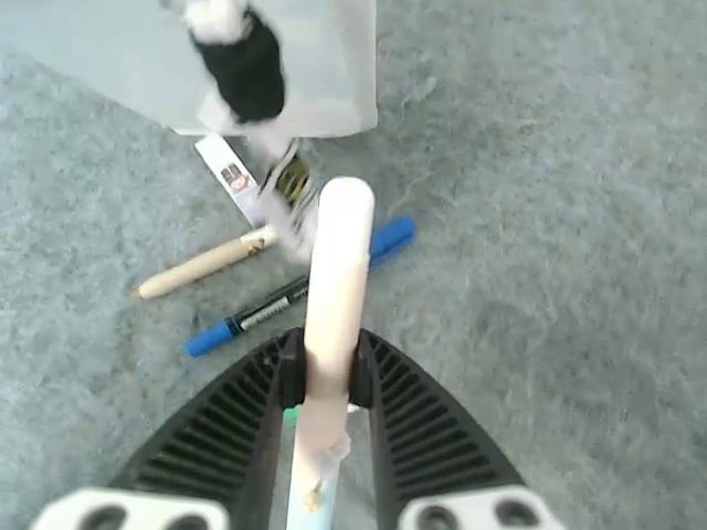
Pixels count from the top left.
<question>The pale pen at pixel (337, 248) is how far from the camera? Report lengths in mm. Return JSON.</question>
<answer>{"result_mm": 121}</answer>
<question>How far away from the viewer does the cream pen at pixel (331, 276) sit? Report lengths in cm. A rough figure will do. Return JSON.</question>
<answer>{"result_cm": 12}</answer>
